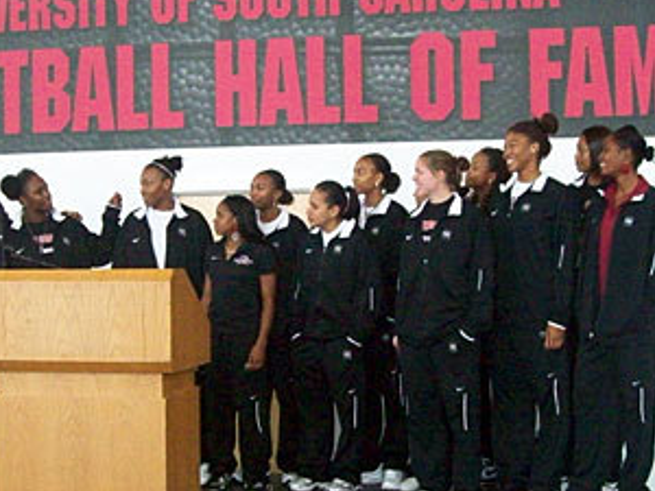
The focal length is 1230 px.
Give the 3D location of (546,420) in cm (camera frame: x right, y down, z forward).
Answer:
(90, 72, 513)

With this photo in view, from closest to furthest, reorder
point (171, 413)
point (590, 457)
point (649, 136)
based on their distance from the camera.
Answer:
point (171, 413), point (590, 457), point (649, 136)

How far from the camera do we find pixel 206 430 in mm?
5658

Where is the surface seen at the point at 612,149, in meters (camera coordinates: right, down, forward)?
(1.15, -0.39, 5.03)

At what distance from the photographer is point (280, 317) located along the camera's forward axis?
5760 millimetres

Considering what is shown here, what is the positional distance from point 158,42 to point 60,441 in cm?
319

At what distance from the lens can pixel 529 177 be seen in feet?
17.1

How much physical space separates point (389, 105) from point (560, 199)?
1.55m

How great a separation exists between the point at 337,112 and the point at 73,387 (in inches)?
115

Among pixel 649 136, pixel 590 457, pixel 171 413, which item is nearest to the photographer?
pixel 171 413

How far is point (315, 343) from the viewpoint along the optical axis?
549 cm

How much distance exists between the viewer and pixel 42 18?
22.2 feet

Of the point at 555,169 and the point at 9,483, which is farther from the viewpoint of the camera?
the point at 555,169

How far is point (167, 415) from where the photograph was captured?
3924 millimetres

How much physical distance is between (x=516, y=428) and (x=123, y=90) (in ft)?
9.36

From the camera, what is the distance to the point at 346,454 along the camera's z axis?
546 centimetres

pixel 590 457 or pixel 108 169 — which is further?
pixel 108 169

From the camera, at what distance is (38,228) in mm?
6388

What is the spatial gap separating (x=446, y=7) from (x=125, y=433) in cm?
333

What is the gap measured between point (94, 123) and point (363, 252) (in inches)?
80.9

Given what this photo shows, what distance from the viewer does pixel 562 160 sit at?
6.31 m

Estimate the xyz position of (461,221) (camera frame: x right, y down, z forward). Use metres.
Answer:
(0.54, -0.10, 4.99)

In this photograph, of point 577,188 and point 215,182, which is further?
point 215,182
